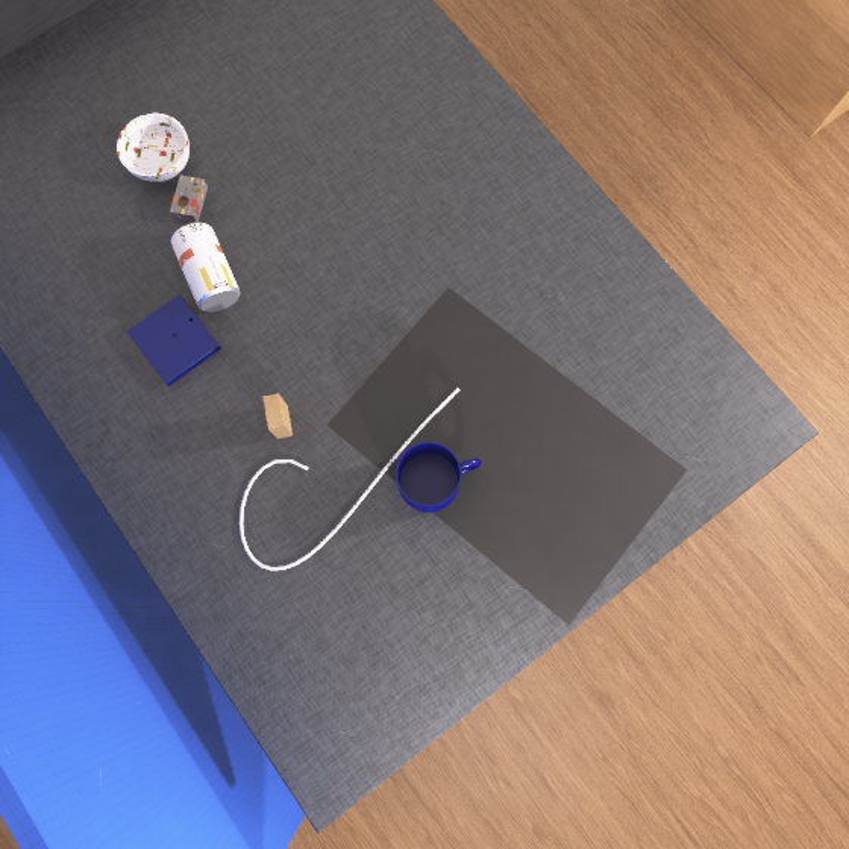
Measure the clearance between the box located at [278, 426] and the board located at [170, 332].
125 mm
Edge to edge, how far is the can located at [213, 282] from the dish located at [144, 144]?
110 mm
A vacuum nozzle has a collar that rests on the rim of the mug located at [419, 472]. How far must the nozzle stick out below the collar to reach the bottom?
70 mm
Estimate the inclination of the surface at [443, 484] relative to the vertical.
90 degrees
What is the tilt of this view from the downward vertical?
13 degrees
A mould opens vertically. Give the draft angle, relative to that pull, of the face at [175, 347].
89 degrees
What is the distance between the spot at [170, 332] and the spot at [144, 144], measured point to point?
335 mm
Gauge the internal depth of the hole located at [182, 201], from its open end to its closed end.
11 mm
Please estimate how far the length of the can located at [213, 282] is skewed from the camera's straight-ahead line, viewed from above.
23 degrees
